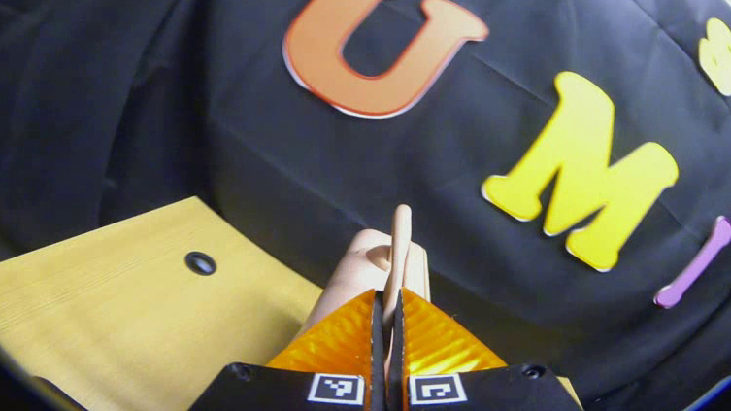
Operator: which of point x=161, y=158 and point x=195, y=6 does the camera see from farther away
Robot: point x=161, y=158
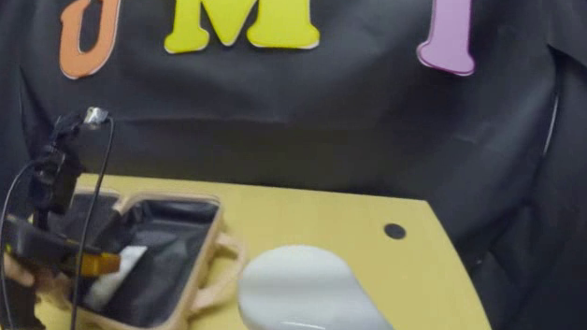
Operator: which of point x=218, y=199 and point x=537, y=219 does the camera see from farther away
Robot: point x=537, y=219
